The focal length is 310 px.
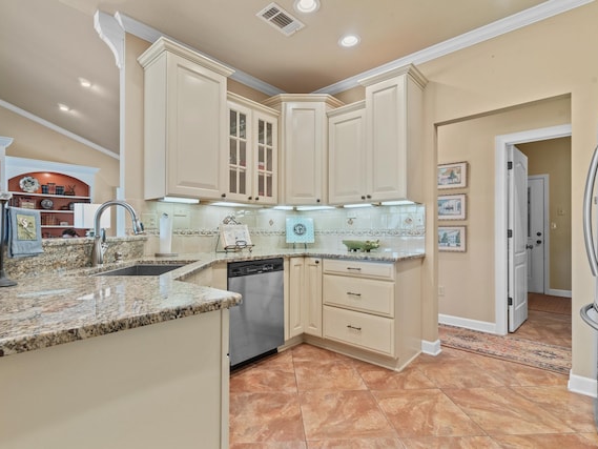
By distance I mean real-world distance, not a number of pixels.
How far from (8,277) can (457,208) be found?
3.91 metres

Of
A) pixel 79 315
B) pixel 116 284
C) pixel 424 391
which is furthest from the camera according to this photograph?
pixel 424 391

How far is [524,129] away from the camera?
328 cm

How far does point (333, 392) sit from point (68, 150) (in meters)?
4.88

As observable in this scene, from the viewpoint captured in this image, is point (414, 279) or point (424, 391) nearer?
point (424, 391)

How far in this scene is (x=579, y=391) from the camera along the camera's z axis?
7.13 feet

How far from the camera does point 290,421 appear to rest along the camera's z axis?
1821 millimetres

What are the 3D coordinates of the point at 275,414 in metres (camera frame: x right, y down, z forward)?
(-0.14, 1.15, 1.88)

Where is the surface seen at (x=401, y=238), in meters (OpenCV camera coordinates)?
(0.99, 0.13, 3.04)

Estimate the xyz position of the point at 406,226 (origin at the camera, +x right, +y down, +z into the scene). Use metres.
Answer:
(1.02, 0.02, 3.02)

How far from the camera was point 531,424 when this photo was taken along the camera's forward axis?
72.2 inches

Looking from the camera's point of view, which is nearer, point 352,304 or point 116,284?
point 116,284

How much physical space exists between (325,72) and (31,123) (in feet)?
13.4

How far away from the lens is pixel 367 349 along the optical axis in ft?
8.44

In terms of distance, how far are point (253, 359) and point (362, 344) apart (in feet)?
2.99

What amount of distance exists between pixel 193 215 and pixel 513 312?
136 inches

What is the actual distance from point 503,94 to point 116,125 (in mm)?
4251

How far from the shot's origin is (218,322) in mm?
903

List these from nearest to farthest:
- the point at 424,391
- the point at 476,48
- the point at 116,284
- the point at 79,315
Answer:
the point at 79,315, the point at 116,284, the point at 424,391, the point at 476,48

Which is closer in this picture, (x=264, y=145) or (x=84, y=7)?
(x=84, y=7)

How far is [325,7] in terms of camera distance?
2270 mm

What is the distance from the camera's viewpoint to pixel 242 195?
2.87 meters

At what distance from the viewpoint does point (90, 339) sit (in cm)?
67
